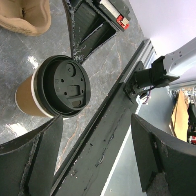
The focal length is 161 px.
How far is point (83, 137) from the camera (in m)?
0.378
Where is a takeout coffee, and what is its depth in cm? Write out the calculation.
Pixel: (53, 92)
Edge pixels: (34, 71), (77, 114)
Span in the image = sqrt((77 - 34)^2 + (114 - 71)^2) = 61 px
True span ≈ 7.9 cm
Depth = focal length * true span / span in the image = 161 * 7.9 / 61 = 20.9 cm
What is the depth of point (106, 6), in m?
0.173
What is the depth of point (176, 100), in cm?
94.8
